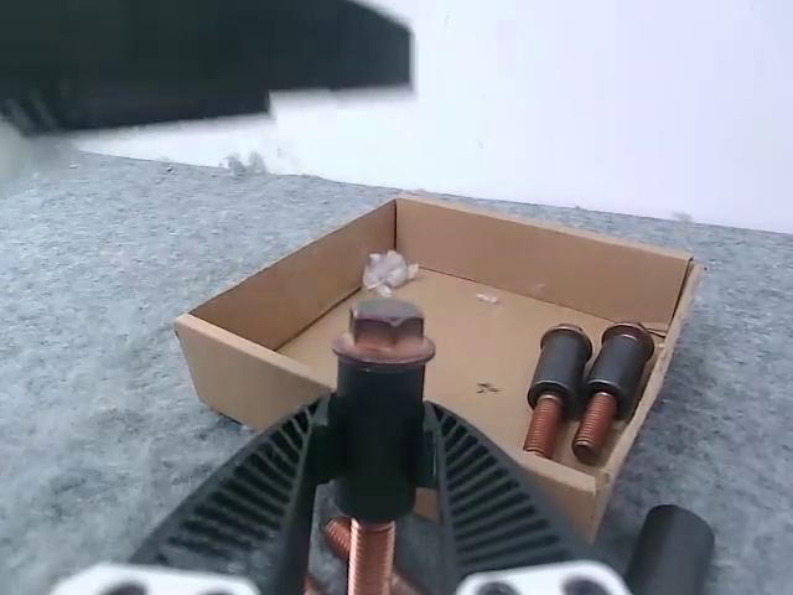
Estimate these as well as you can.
(1) What depth does the camera see the copper bolt at column 590, row 439 at, in inches? A rough figure will do. Spell it out.
Solution: Eight inches
(2) What's the span of the copper bolt at column 590, row 439 along its longest direction, in inches? A rough figure will do. Spell it out.
Solution: One inch
(3) How far is the cardboard box at column 260, row 356 away from the copper bolt at column 590, row 439, in inches? A rough figure will do. Spell it out.
Solution: Five inches
